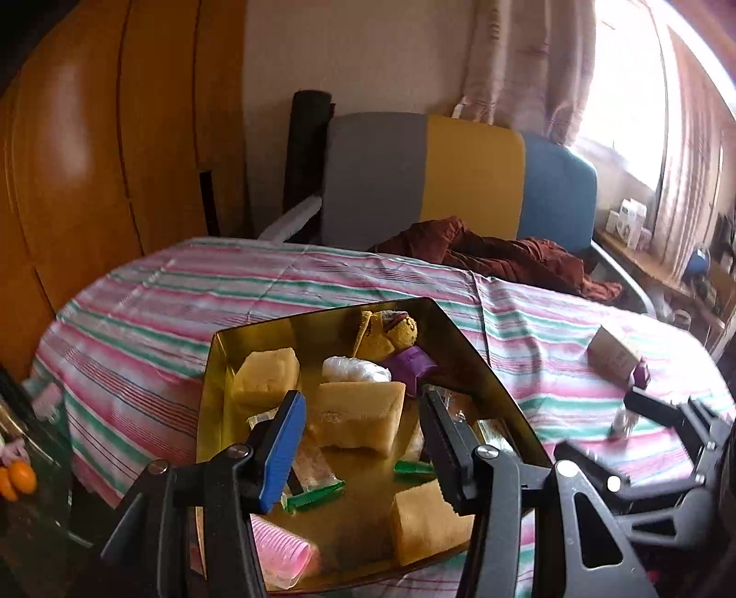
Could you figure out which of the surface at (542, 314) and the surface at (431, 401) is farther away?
the surface at (542, 314)

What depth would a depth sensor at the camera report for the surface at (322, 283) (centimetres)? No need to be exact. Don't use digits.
forty-eight centimetres

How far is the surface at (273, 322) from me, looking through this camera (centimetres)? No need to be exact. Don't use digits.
thirty-two centimetres

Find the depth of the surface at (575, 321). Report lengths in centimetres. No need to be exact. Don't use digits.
forty-two centimetres

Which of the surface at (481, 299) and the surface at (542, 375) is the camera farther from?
the surface at (481, 299)

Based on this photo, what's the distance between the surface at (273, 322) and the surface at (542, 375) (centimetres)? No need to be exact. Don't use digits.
thirty-four centimetres

